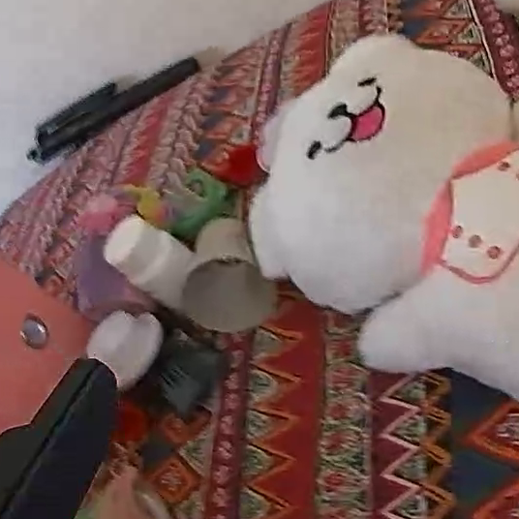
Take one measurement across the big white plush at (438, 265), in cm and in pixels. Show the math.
Real size ≈ 14.6 cm
Edges: (398, 371), (505, 95)
Size in pixels = √((505 − 398)² + (371 − 95)²) = 296 px
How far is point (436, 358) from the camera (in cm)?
25.6
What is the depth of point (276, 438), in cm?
31.3
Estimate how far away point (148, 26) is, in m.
0.694
